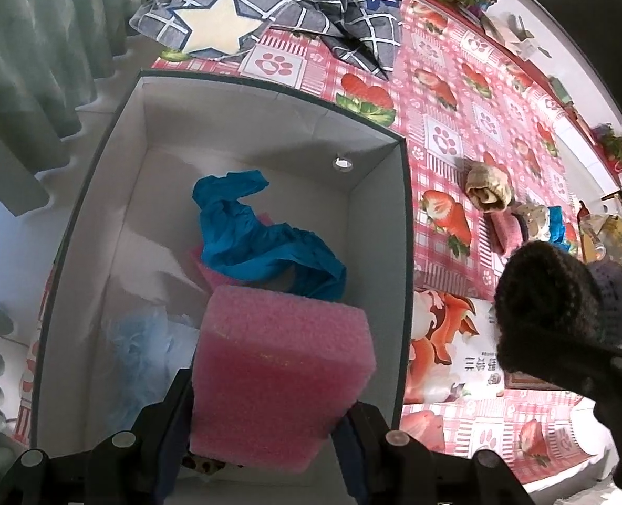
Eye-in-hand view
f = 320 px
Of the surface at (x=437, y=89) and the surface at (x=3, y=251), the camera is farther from the surface at (x=3, y=251).
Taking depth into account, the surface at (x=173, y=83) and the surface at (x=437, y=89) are 43.0 centimetres apart.
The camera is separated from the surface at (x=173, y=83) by 19.1 centimetres.
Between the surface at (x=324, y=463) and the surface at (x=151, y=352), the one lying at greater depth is the surface at (x=324, y=463).
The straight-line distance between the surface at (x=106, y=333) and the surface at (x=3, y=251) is 81.2 centimetres.
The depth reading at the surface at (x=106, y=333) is 18.4 centimetres.
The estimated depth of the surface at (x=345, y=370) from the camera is 7.7 centimetres.
